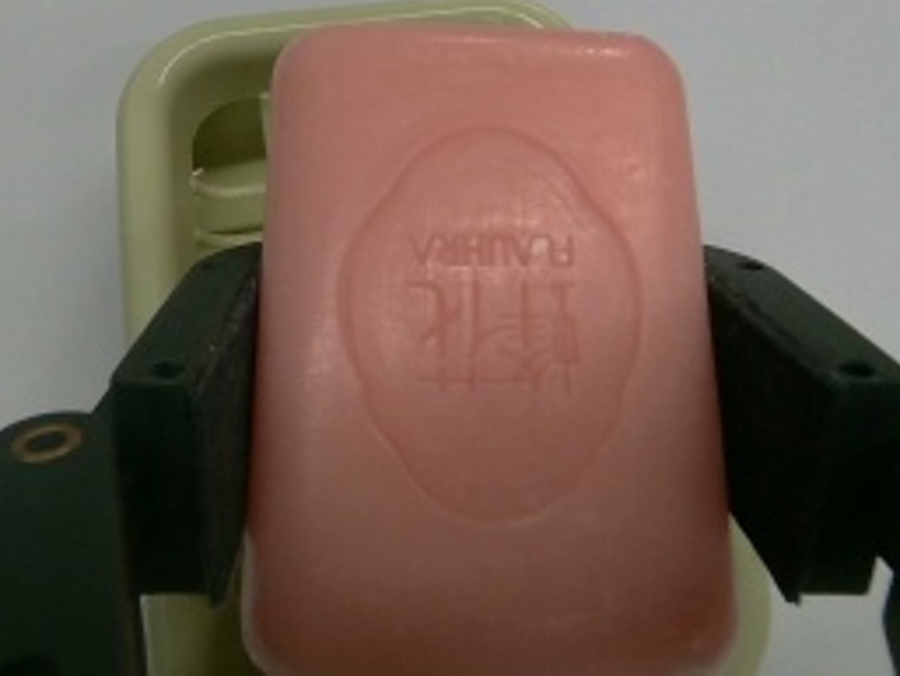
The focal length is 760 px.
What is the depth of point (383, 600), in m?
0.068
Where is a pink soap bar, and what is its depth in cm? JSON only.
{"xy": [488, 499], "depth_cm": 6.9}
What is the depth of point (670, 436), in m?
0.073
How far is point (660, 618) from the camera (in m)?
0.069
